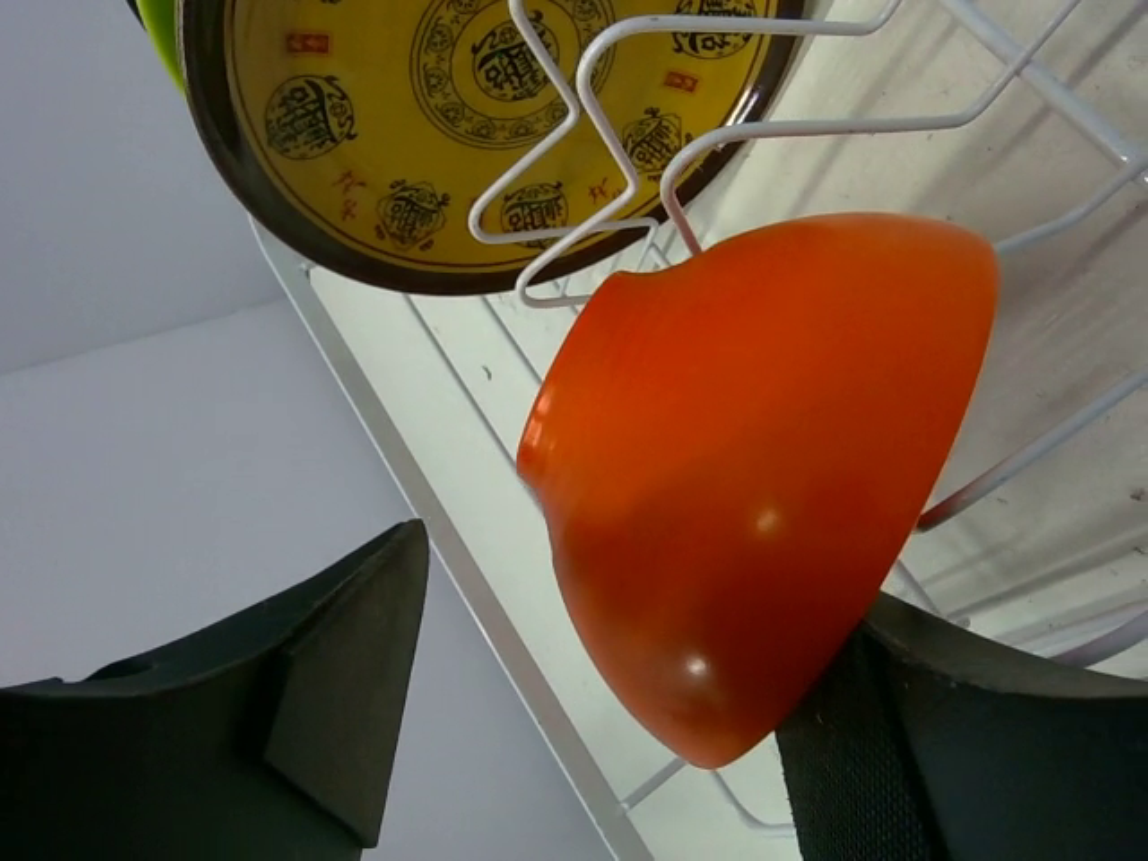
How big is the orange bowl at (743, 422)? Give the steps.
Physical size ≈ 8.3 cm
Edge pixels: (605, 677), (860, 214)
Size in the image = √((860 - 605)² + (677 - 214)²) = 529 px
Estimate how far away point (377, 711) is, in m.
0.119
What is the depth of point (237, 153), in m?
0.163
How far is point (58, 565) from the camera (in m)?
0.557
